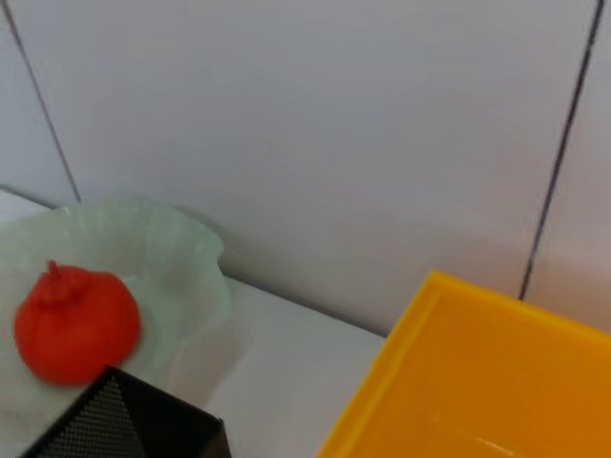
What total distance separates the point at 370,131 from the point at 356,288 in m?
0.135

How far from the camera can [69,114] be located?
47.4cm

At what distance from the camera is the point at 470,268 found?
1.214ft

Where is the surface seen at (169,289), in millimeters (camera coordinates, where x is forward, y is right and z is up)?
(462, -114, -47)

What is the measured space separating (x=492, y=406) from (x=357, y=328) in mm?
119

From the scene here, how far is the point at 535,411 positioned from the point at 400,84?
0.203 meters

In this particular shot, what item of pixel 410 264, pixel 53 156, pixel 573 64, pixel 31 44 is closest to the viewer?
pixel 573 64

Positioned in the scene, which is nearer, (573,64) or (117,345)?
(573,64)

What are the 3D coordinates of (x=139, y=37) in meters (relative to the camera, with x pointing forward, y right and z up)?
(0.385, -0.113, 0.127)

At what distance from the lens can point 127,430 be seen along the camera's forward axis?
31.7cm

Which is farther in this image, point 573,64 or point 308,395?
point 308,395

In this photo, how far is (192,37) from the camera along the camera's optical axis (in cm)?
36.3

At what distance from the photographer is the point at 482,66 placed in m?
0.287

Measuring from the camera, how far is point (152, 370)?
41.6 centimetres

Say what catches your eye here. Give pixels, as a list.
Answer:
- black mesh pen holder [125,425]

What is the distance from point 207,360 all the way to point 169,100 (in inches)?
7.42

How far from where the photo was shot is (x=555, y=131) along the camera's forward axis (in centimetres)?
29.1

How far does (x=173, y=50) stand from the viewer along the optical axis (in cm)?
37.7
